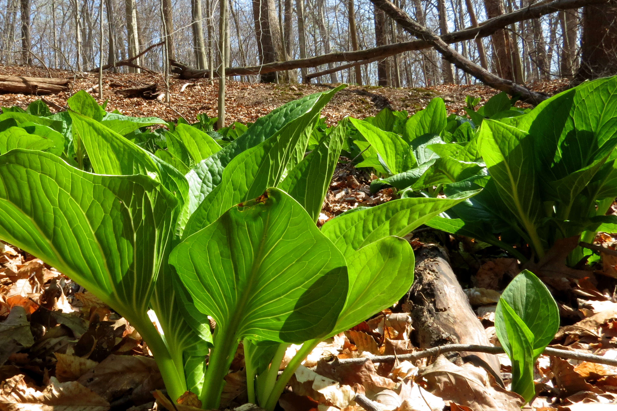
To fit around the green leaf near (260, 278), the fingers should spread 0.157 metres.
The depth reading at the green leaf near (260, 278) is 0.539 metres.
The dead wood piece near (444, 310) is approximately 0.090 metres in width.
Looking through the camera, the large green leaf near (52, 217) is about 0.527 metres away.
